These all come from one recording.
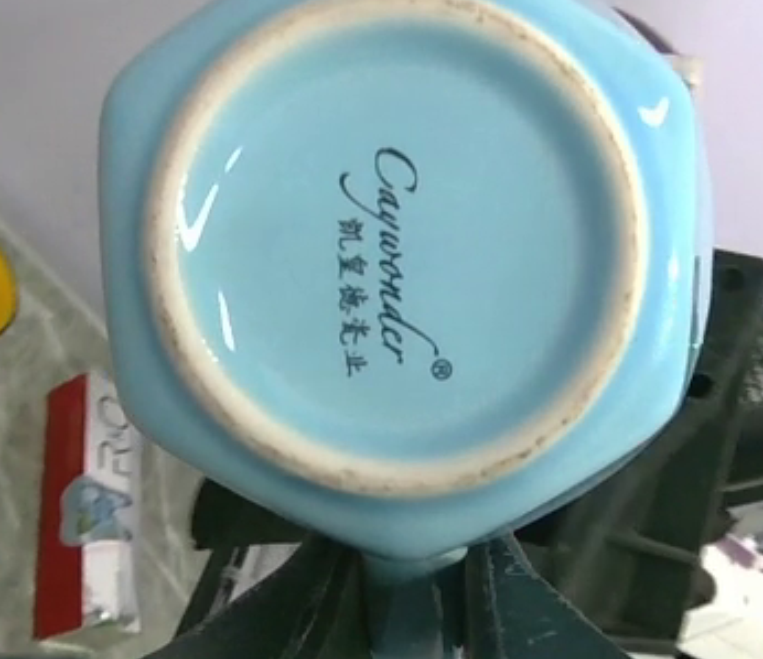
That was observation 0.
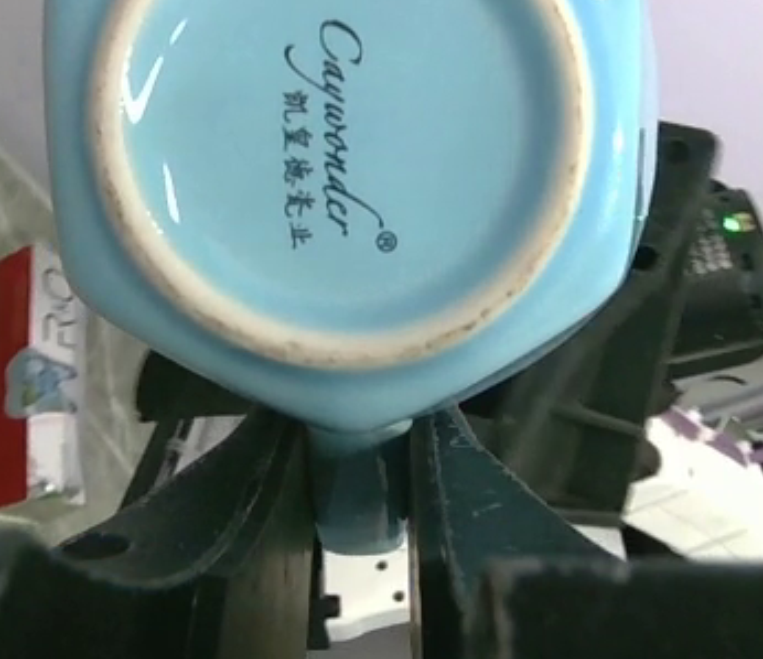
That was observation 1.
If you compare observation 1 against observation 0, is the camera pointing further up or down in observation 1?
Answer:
down
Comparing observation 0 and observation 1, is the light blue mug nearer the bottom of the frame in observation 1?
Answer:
no
